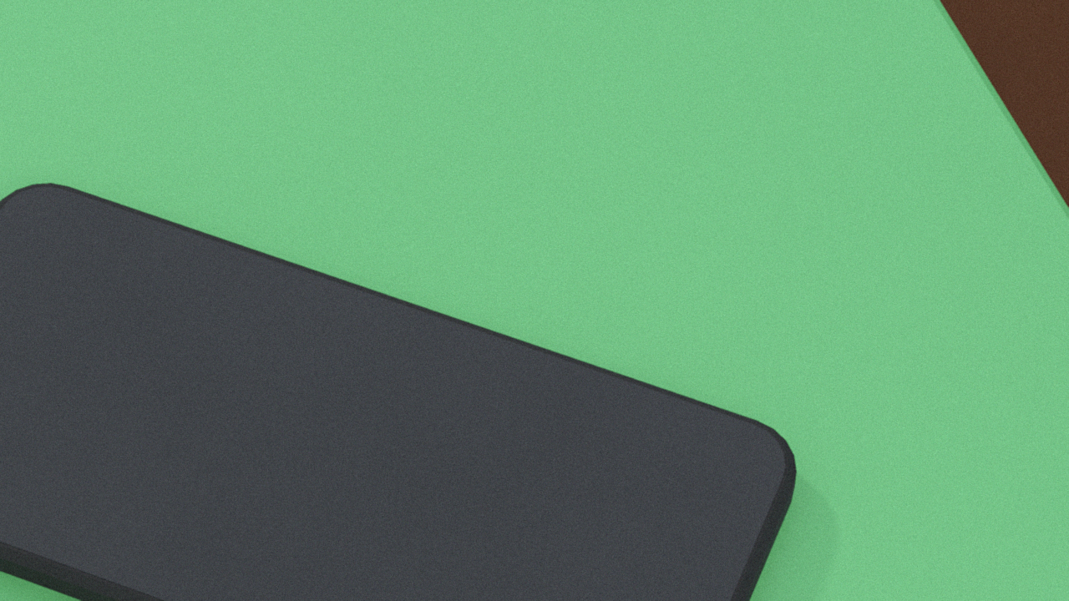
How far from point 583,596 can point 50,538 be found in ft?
0.293

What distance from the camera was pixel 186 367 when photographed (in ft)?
2.250

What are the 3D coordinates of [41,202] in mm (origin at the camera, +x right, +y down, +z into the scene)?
(-87, -17, 705)

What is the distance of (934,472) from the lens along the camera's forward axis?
68.5cm

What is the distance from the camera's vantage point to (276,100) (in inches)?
28.63

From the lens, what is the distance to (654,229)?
71.2 centimetres

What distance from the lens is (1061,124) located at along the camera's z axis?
1.753 metres

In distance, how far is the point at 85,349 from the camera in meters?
0.688

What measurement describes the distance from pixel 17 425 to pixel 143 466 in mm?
23

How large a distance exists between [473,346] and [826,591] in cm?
7.4

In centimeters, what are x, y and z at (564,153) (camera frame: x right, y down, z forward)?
(0.5, -2.7, 72.1)

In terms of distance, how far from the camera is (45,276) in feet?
2.283

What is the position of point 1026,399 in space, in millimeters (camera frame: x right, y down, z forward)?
(85, 17, 693)

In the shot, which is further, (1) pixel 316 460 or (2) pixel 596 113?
(2) pixel 596 113

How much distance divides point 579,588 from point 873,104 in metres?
0.119

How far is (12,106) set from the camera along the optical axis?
0.726m

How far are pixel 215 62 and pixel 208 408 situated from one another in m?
0.080

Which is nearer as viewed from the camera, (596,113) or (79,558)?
(79,558)

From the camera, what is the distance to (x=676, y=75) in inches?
28.77

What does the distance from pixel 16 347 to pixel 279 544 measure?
61mm
